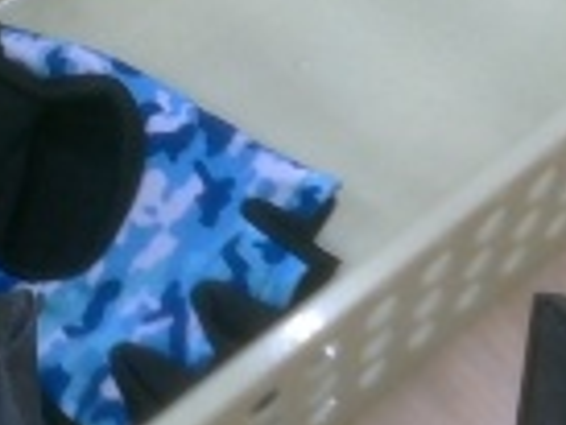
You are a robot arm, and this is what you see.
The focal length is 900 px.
**Question:** How far is pixel (291, 208) located from pixel (497, 406), in centimetres? Leave out the unit.
**Answer:** 7

**Question:** Is the distance from the camera to pixel (291, 208) greater than the distance to pixel (278, 2)? (Y/N)
**Answer:** N

**Question:** Farther one, pixel (481, 344) or pixel (349, 109)?
**Answer:** pixel (349, 109)

**Question:** Say the depth of pixel (497, 406). Report lengths in centimetres. Leave out the unit.
**Answer:** 22

**Question:** Given pixel (101, 191) and pixel (506, 80), return the one farther from the camera.
**Answer:** pixel (506, 80)

